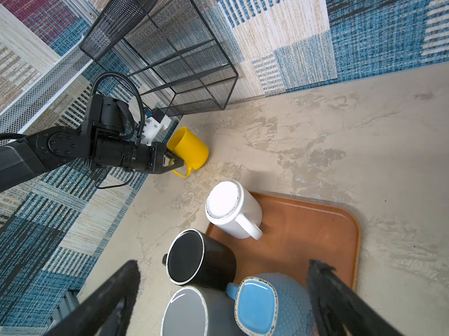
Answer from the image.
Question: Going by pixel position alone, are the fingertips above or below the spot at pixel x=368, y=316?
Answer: above

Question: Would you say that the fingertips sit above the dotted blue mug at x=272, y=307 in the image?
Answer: yes

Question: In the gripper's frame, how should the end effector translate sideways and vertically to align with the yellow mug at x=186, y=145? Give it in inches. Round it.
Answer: left 4 inches, then down 4 inches

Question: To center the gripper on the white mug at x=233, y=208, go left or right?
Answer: right

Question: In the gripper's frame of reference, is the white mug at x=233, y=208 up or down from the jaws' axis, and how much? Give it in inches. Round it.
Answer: down 4 inches

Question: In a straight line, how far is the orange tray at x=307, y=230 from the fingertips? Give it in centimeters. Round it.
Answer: 26 centimeters

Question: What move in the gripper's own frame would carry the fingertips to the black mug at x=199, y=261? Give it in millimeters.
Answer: left 33 millimeters, then down 158 millimeters, then forward 129 millimeters

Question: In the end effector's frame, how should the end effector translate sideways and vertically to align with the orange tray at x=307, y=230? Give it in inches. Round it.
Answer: right 6 inches, then down 6 inches

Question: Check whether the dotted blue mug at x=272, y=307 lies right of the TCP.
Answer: yes

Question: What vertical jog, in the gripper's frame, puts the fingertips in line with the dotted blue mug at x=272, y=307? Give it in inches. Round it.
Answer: down 5 inches

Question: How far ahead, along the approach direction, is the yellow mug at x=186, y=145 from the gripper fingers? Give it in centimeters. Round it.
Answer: 40 centimeters

